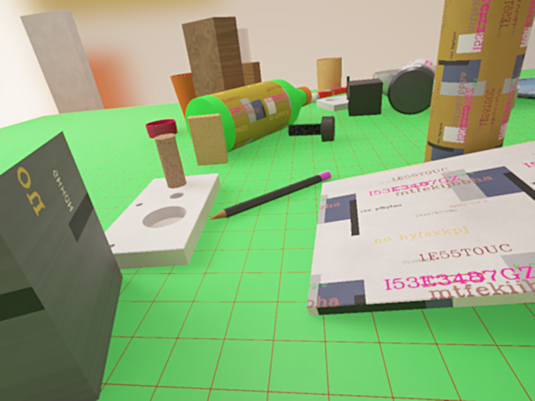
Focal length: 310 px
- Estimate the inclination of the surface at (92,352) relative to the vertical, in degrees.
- 0°
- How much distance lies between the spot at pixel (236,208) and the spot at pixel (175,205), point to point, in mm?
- 46 mm
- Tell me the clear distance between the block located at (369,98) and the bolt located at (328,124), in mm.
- 111 mm
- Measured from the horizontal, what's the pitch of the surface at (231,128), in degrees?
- 88°
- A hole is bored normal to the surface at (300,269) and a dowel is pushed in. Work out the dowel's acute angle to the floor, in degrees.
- 90°
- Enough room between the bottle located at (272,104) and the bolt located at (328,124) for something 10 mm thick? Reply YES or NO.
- YES
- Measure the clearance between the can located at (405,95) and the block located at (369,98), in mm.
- 7 mm
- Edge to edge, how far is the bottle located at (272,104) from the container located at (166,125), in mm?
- 116 mm
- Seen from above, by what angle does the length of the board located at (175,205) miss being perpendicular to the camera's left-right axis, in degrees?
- 5°
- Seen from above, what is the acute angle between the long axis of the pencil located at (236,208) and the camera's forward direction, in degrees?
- 61°
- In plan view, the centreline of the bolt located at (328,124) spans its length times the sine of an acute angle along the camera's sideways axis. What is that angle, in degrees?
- 71°
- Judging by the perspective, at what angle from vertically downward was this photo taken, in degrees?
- 63°
